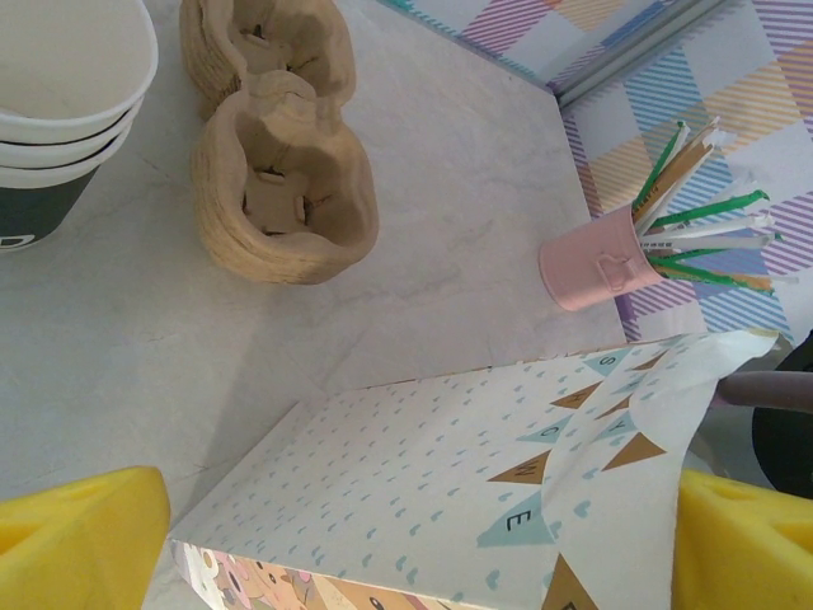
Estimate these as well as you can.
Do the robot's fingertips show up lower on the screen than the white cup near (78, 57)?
yes

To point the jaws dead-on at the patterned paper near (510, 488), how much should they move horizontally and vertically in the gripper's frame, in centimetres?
2.6 centimetres right; 2.1 centimetres down

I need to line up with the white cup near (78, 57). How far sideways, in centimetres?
10.8 centimetres left

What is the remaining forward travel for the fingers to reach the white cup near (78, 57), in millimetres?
about 118 millimetres

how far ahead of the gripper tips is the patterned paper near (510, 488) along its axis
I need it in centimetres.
about 2.1 centimetres

